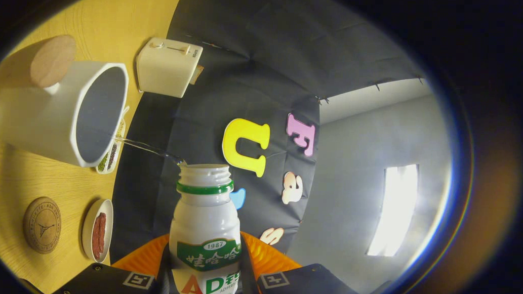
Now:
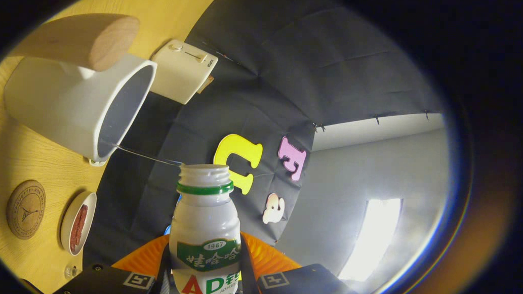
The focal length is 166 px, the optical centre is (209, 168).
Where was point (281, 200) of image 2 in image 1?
[298, 177]
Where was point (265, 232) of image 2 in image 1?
[286, 212]
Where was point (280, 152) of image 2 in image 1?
[288, 129]
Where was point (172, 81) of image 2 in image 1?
[163, 77]
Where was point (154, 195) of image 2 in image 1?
[170, 191]
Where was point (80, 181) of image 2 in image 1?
[92, 191]
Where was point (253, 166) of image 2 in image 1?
[264, 147]
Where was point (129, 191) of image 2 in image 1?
[145, 191]
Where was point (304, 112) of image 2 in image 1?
[304, 86]
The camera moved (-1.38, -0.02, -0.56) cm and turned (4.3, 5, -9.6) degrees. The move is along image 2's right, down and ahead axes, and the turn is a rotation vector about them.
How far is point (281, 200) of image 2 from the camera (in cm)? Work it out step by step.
Same point in image 1: (298, 177)
Lens distortion: too large to triangulate
Depth ≈ 117.7 cm
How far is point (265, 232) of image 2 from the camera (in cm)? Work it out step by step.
Same point in image 1: (286, 212)
Lens distortion: too large to triangulate
Depth ≈ 110.7 cm
